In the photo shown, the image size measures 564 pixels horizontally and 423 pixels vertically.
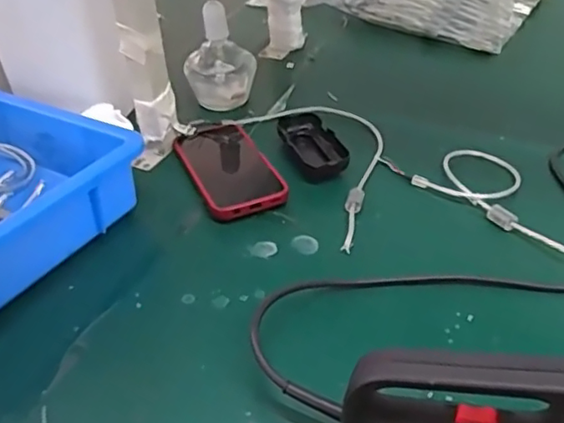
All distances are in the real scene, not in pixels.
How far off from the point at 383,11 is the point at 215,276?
23.01 inches

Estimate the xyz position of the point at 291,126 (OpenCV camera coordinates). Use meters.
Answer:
(0.011, -0.098, 0.684)

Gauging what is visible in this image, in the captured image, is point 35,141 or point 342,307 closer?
point 342,307

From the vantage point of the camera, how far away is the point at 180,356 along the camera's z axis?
1.486ft

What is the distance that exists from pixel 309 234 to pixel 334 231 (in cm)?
2.4

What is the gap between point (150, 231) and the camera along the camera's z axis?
569 millimetres

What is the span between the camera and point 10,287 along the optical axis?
475mm

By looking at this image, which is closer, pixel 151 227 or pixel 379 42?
pixel 151 227

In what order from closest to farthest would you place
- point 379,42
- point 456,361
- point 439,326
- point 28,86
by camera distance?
1. point 456,361
2. point 439,326
3. point 28,86
4. point 379,42

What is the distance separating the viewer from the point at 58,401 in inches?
16.58

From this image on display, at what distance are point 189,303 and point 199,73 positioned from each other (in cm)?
34.4

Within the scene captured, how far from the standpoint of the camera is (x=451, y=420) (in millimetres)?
340

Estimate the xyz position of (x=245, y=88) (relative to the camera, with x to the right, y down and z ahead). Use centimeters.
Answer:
(-4.6, -15.4, 73.7)

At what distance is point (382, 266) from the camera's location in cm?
52.9

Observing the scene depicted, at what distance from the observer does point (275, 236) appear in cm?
55.9

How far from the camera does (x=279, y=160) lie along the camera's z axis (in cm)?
68.0

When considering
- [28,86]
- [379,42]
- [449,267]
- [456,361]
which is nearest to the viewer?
[456,361]

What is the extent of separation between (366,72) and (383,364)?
651 millimetres

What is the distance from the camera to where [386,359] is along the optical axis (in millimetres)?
342

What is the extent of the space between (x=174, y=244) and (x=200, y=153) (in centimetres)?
26.3

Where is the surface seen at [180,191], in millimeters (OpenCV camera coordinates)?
(-108, -21, 621)

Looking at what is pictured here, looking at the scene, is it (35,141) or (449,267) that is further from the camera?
(35,141)

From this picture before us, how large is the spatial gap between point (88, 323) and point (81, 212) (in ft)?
0.319
